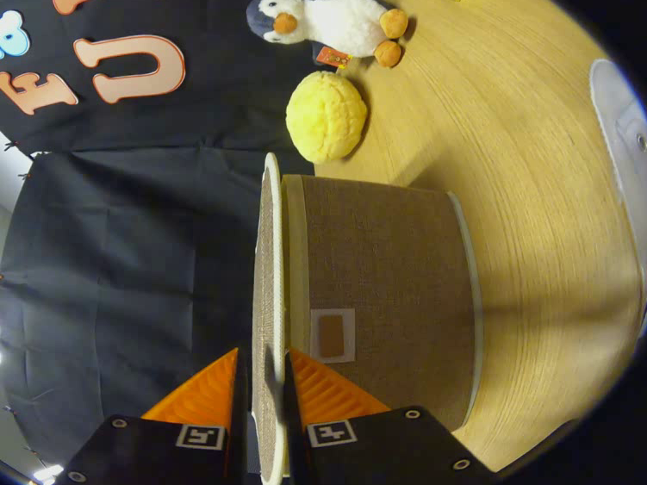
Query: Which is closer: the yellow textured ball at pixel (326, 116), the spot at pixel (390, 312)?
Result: the spot at pixel (390, 312)
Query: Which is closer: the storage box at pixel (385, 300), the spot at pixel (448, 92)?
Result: the storage box at pixel (385, 300)
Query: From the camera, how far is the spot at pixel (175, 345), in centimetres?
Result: about 79.3 cm
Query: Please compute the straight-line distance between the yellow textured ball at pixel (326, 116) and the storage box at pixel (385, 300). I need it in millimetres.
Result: about 313 mm
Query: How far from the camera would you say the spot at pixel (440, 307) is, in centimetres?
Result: about 19.0 cm
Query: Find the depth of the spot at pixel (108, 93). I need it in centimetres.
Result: about 55.4 cm
